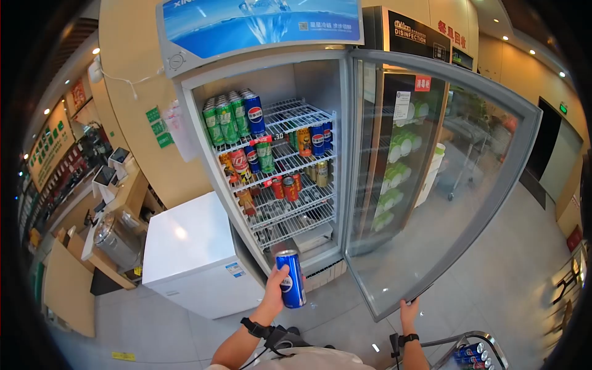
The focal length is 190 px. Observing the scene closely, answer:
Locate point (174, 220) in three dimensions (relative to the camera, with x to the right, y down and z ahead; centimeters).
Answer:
(-83.7, 15.9, 98.8)

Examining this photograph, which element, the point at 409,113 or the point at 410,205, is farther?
the point at 410,205

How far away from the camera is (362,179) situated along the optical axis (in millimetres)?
841

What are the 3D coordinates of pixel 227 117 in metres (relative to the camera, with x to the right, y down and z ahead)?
(-0.265, -0.264, 0.563)

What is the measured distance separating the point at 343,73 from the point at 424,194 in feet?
5.440

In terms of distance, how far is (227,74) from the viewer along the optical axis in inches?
16.99

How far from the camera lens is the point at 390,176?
1.104 meters

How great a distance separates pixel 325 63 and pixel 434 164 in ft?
4.740

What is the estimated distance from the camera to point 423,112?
2.740 feet

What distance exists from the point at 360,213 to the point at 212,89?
101.6 centimetres

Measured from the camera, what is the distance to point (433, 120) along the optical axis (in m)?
0.837

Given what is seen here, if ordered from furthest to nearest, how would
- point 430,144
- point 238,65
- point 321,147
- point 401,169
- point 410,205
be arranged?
1. point 410,205
2. point 401,169
3. point 430,144
4. point 321,147
5. point 238,65

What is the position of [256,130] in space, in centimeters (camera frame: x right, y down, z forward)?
(-18.2, -23.8, 64.5)

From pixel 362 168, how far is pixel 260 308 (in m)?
0.681

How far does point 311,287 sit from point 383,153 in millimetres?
1070

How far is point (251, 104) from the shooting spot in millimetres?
576

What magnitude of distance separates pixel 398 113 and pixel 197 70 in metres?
0.694

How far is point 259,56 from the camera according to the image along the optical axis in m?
0.396

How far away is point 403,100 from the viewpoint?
595 millimetres

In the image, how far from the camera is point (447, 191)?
1.816 m

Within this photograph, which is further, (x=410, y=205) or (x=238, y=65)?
(x=410, y=205)

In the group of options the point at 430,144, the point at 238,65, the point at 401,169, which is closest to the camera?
the point at 238,65

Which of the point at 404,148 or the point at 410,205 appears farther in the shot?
the point at 410,205
